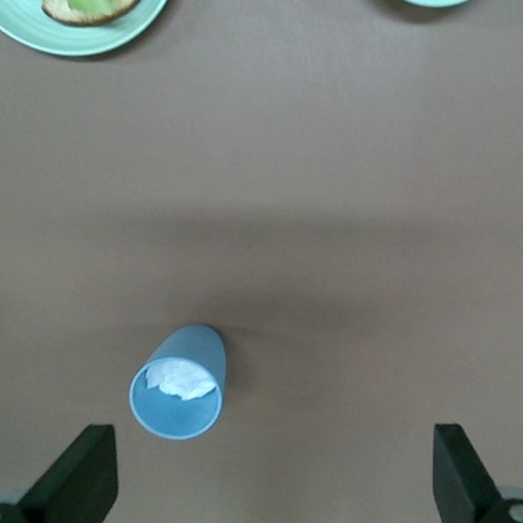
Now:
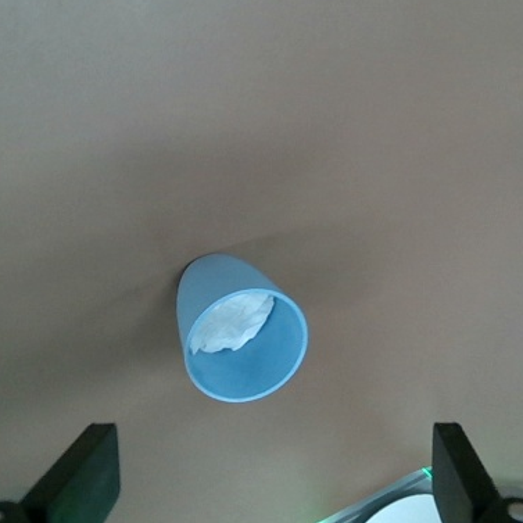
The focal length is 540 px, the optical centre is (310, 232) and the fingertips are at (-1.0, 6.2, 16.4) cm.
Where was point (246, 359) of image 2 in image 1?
[183, 409]
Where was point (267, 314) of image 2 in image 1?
[213, 385]
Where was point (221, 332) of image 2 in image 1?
[178, 382]
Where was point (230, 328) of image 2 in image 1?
[185, 382]
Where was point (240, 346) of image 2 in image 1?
[188, 398]
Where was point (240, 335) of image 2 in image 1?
[190, 390]
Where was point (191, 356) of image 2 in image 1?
[142, 386]
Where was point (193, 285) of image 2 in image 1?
[171, 341]
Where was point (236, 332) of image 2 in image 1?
[188, 387]
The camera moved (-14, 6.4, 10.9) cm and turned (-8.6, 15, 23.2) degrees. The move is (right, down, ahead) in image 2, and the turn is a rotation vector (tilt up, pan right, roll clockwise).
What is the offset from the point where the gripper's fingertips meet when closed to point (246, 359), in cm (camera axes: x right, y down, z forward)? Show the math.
Match in image 1: (183, 409)
Lens distortion: small
With the camera's turn undone = (183, 409) rotated by (8.6, -15, -23.2) degrees = (105, 400)
Parallax in x = 105 - 246 = -141 px
Pixels from centre = 105 - 310 = -205 px
Depth = (focal length * move right - pixels from centre * move ahead) / parallax = (540 * (-14) - (-205) * 10.9) / (-141) = (-7560 - (-2234.5)) / (-141) = -5325.5 / (-141) = 37.8 cm
Right of the camera = (x - centre x) * depth / focal length = (246 - 310) * 37.8 / 540 = -4.5 cm
Down from the camera = (y - centre y) * depth / focal length = (359 - 232) * 37.8 / 540 = 8.9 cm
From the fingertips = (right, down, depth) - fingertips = (-4.5, 8.9, 37.8) - (-1.0, 6.2, 16.4) = (-3.5, 2.7, 21.4) cm
Is that point where the fingertips would close? no
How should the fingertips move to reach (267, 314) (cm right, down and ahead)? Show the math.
Match in image 1: (213, 385)
Lens distortion: small
With the camera's turn undone = (213, 385) rotated by (8.6, -15, -23.2) degrees = (124, 365)
Parallax in x = 124 - 267 = -143 px
Pixels from centre = 124 - 310 = -186 px
Depth = (focal length * move right - pixels from centre * move ahead) / parallax = (540 * (-14) - (-186) * 10.9) / (-143) = (-7560 - (-2027.4)) / (-143) = -5532.6 / (-143) = 38.7 cm
Right of the camera = (x - centre x) * depth / focal length = (267 - 310) * 38.7 / 540 = -3.1 cm
Down from the camera = (y - centre y) * depth / focal length = (314 - 232) * 38.7 / 540 = 5.9 cm
From the fingertips = (right, down, depth) - fingertips = (-3.1, 5.9, 38.7) - (-1.0, 6.2, 16.4) = (-2.1, -0.3, 22.3) cm
Is that point where the fingertips would close? no
